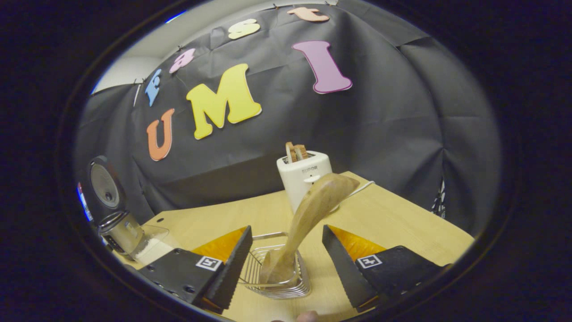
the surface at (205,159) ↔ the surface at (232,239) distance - 589 mm.
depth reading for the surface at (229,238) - 117 mm.
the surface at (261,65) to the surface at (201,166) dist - 575 mm.
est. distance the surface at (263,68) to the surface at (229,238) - 653 mm.
